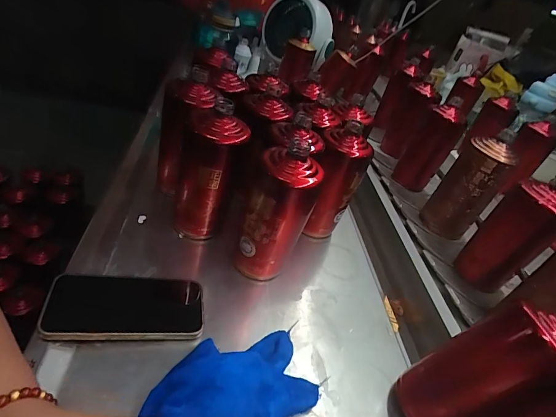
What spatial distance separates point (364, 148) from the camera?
50.5 centimetres

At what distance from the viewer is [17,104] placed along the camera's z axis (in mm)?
1610

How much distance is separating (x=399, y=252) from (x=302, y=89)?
33.6cm

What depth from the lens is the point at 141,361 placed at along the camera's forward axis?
14.35 inches

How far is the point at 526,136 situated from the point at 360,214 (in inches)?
16.47

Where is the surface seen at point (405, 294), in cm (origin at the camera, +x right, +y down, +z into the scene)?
(20.3, 13.7, 55.3)

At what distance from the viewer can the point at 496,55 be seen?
1.19 metres

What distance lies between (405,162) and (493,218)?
271 millimetres

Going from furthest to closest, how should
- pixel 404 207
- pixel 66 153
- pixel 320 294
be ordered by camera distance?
pixel 66 153, pixel 404 207, pixel 320 294

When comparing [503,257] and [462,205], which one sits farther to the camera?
[462,205]

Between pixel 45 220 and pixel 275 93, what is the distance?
0.84 metres

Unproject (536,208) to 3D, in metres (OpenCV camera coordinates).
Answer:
(0.343, 0.000, 0.463)

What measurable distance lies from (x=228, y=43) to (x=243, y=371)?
622 mm

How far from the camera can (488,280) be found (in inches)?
20.62

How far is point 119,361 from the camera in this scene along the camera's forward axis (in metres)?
0.36

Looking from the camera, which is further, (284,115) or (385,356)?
(284,115)

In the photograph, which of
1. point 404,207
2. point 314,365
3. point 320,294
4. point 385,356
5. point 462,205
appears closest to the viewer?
point 314,365

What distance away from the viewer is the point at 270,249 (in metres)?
0.44

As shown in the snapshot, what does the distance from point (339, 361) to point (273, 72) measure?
460 millimetres

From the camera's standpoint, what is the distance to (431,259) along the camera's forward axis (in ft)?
1.86

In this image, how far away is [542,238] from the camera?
468 mm

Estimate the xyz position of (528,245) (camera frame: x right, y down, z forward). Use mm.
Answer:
(346, 52, 482)

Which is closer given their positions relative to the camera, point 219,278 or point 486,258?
point 219,278
